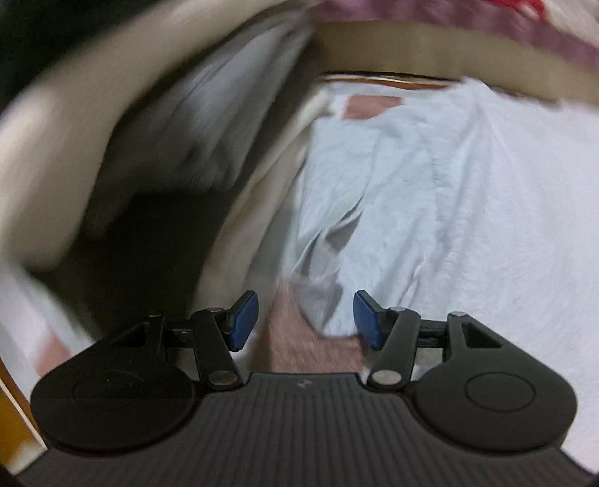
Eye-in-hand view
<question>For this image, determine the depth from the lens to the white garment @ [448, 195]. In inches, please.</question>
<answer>Its depth is about 7.0in.</answer>
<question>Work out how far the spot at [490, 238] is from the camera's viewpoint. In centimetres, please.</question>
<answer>I'd estimate 15.2cm.</answer>
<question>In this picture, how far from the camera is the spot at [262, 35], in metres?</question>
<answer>I'd estimate 0.141m.</answer>
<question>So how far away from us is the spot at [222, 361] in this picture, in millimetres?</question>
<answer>About 68mm.</answer>
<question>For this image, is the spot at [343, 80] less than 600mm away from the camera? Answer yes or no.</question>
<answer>yes</answer>
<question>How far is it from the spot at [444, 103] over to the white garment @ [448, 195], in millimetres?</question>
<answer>Somewhere around 145mm.</answer>
